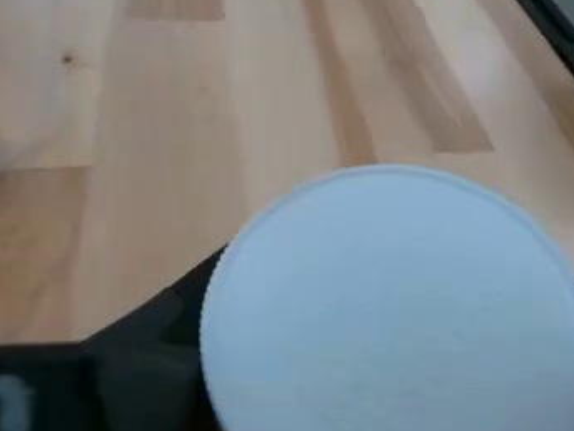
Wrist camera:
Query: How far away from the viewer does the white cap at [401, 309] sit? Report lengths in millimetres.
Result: ~60 mm
